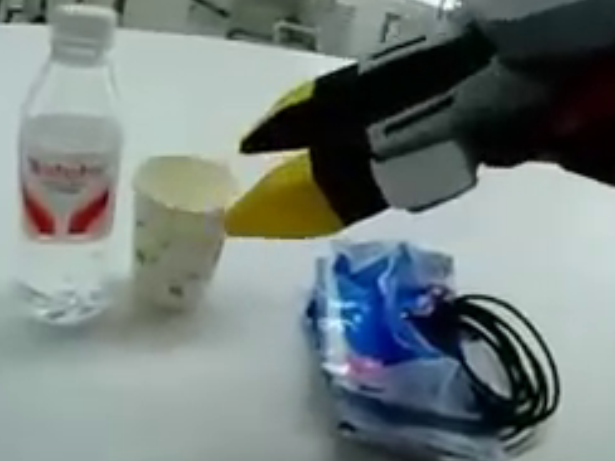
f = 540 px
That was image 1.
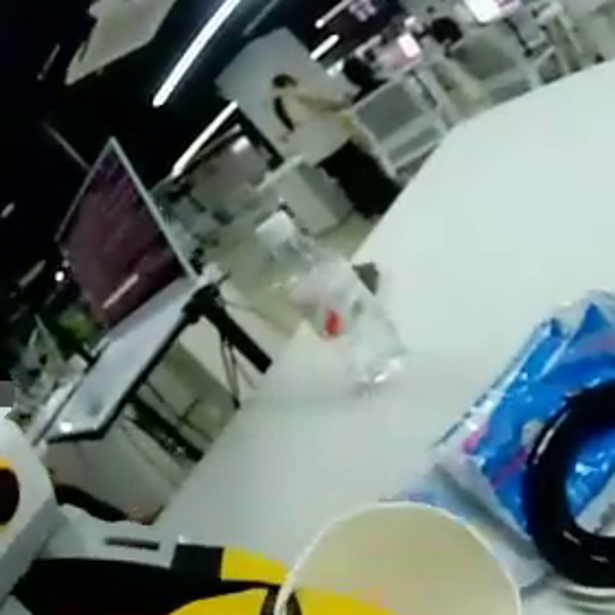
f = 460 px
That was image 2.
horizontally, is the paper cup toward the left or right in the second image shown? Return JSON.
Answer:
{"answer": "right"}
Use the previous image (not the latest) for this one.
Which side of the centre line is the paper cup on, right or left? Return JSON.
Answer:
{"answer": "left"}
